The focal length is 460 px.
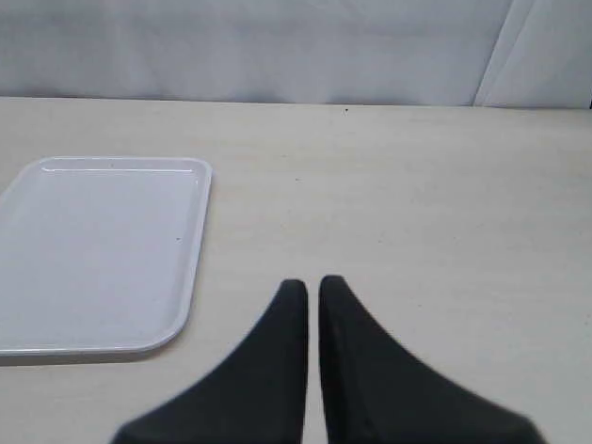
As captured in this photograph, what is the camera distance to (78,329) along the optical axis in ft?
1.148

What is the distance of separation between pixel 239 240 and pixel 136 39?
1.308 feet

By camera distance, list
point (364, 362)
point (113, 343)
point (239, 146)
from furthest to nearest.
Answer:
point (239, 146), point (113, 343), point (364, 362)

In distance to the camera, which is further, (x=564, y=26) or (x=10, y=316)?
(x=564, y=26)

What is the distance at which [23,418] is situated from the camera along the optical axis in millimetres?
295

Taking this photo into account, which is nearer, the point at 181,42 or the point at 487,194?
the point at 487,194

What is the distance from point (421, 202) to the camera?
0.508m

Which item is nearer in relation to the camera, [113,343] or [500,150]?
[113,343]

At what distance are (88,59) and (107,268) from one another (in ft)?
1.381

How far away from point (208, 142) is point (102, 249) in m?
0.226

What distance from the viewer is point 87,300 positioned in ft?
1.224

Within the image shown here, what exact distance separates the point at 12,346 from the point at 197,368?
0.130 meters

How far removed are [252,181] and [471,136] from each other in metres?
0.326

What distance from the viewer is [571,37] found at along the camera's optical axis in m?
0.647

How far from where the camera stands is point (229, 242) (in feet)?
1.440

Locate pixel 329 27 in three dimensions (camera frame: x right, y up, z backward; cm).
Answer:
(4.8, 27.4, -64.7)

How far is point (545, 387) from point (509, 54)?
0.506 m

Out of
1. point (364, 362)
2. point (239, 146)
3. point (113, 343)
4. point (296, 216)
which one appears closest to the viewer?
point (364, 362)

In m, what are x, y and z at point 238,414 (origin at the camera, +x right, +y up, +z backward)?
(-0.008, -0.025, -0.063)

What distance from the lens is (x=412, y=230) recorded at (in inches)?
18.41

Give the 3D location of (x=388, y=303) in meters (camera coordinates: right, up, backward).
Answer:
(0.076, -0.067, -0.387)

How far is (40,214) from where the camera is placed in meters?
0.457

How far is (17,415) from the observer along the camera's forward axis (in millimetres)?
296
